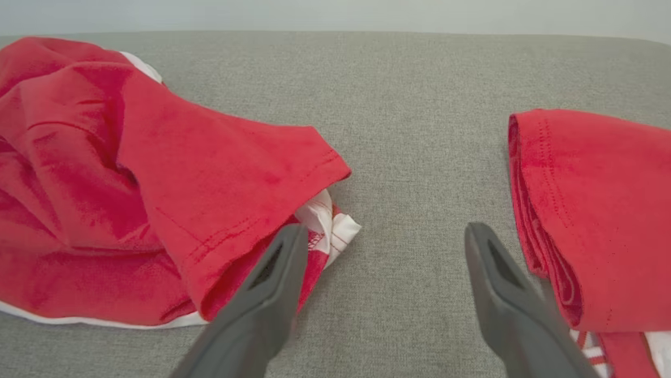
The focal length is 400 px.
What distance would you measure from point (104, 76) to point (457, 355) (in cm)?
21.9

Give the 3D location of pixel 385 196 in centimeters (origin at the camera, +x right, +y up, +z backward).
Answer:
(3.1, -0.5, -23.9)

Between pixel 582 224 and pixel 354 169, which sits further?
pixel 354 169

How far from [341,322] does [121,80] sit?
0.16 m

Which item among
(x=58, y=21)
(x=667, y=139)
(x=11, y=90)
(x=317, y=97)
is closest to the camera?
(x=667, y=139)

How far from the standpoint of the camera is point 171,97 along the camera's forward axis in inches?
8.47

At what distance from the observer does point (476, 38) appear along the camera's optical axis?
0.40 metres

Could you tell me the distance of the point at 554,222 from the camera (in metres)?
0.19

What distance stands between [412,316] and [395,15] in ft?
1.55

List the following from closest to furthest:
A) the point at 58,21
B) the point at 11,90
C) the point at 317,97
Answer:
the point at 11,90, the point at 317,97, the point at 58,21

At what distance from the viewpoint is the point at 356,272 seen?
21.0 centimetres

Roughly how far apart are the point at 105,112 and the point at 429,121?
0.19m

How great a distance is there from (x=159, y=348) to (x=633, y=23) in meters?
0.65

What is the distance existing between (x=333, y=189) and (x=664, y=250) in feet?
0.58

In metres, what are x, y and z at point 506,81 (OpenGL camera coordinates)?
(0.144, 0.092, -0.320)

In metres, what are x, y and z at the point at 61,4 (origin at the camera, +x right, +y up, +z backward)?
(-0.392, 0.267, -0.625)

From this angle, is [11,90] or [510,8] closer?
[11,90]

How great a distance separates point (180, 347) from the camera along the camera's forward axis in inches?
7.84

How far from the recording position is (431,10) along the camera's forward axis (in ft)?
1.76

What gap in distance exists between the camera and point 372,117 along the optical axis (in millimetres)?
293

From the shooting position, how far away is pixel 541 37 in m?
0.40

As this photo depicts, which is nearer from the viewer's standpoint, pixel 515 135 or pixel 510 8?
pixel 515 135

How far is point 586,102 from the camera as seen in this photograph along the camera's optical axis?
11.59 inches
